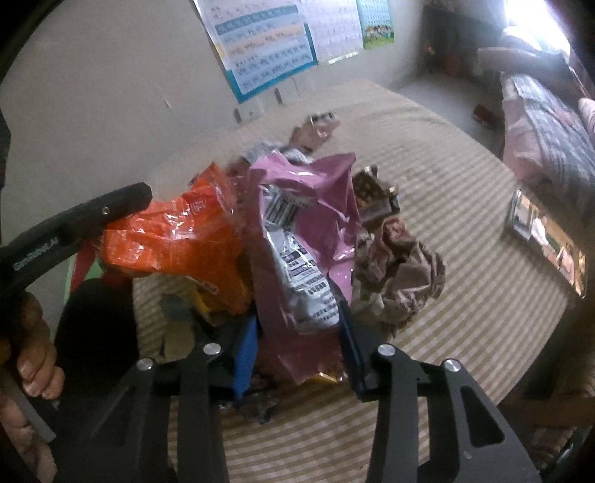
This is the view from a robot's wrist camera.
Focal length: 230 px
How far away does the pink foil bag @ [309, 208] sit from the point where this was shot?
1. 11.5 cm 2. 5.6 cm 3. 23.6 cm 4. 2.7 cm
1
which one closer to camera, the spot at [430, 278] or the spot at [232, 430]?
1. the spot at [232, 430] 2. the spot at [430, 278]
2
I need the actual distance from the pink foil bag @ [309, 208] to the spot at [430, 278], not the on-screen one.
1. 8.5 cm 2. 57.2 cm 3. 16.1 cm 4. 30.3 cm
1
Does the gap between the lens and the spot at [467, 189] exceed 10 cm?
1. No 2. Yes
2
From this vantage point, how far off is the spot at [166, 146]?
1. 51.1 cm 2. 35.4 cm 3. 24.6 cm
1
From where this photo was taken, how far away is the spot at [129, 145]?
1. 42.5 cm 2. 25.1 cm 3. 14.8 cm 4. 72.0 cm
1
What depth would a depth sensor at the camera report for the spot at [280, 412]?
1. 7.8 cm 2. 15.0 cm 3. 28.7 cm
2
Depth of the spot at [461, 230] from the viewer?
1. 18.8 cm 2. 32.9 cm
1
